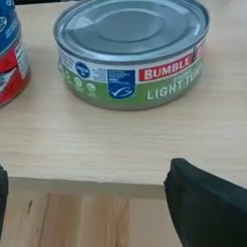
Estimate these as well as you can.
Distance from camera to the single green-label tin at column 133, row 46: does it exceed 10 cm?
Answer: Yes
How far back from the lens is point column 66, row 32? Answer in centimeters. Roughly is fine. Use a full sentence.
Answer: The distance between the lens and point column 66, row 32 is 18 cm.
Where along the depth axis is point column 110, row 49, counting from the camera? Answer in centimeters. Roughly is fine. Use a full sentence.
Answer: Point column 110, row 49 lies at roughly 17 cm from the camera.
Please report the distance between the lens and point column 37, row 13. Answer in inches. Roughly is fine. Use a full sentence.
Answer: From where the picture was taken, point column 37, row 13 is about 11 in away.
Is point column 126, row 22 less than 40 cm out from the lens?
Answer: Yes
